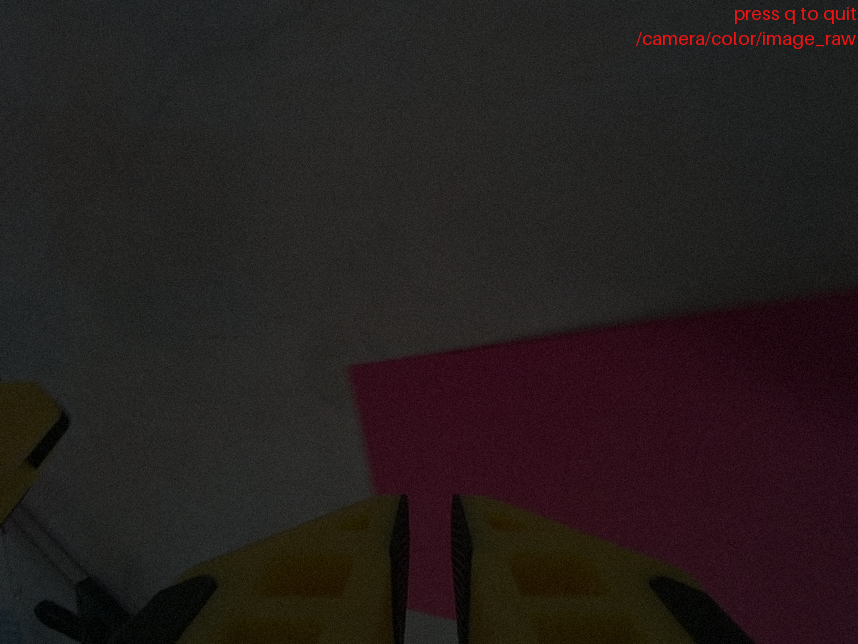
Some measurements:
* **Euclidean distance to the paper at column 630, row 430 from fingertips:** 0.071 m
